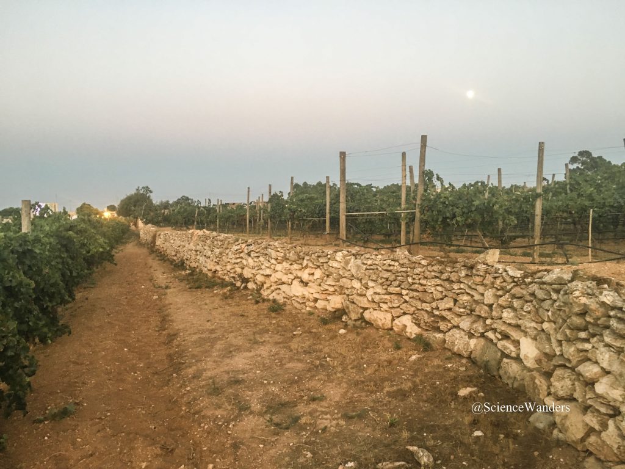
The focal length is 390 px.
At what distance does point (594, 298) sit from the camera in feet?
12.2

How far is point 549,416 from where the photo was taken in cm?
387

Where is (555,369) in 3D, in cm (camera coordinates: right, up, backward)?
(247, -137, -401)

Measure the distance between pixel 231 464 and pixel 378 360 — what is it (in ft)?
9.06

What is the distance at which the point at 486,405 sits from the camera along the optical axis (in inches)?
171

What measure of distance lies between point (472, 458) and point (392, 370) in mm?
2048

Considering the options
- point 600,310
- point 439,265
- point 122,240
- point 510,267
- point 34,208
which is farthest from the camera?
point 122,240

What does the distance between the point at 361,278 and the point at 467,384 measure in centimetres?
310

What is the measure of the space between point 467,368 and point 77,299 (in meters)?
10.1

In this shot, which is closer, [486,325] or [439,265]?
[486,325]

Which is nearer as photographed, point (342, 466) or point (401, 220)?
point (342, 466)

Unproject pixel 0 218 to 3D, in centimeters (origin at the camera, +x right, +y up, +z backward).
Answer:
(-959, 48, -1212)

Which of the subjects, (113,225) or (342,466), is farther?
(113,225)

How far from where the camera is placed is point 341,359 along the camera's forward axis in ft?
20.4

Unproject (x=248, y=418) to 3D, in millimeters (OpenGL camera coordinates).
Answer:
(-766, -2209, -4738)

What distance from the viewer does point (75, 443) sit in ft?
13.4

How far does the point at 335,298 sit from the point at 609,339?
5.21m

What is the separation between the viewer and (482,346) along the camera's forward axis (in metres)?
5.16

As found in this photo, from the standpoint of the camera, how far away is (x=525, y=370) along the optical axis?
441 centimetres

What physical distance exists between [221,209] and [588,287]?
979 inches

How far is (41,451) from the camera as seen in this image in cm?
390

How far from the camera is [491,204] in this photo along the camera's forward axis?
9570mm

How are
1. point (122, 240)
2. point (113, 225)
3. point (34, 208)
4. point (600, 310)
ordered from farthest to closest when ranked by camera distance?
point (122, 240)
point (113, 225)
point (34, 208)
point (600, 310)
